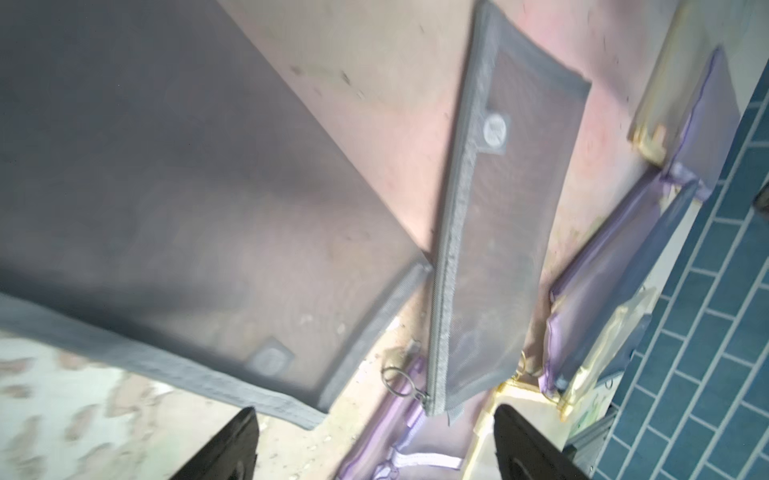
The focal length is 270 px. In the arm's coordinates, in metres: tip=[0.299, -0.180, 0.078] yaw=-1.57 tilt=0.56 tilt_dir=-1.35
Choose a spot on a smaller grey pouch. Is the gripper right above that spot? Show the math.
Smaller grey pouch: at (506, 220)
Going straight down, the gripper lands at: (316, 316)
Error right in the picture ≈ 0.150 m
Error up in the picture ≈ 0.032 m
Picture right, in the arm's axes = (cos(yaw), sin(yaw)) = (cos(-1.57), sin(-1.57)) = (0.001, -1.000)
Picture up, in the arm's axes = (-sin(yaw), cos(yaw)) = (1.000, 0.001)
Move = error right · picture right + error up · picture up = 0.150 · (0.001, -1.000) + 0.032 · (1.000, 0.001) = (0.032, -0.150) m
New position = tip + move = (0.299, -0.180) + (0.032, -0.150) = (0.331, -0.330) m
Length of the move = √(0.032² + (-0.150)²) = 0.153 m
Lined up (within 0.02 m)? 0.153 ≥ 0.02, so no
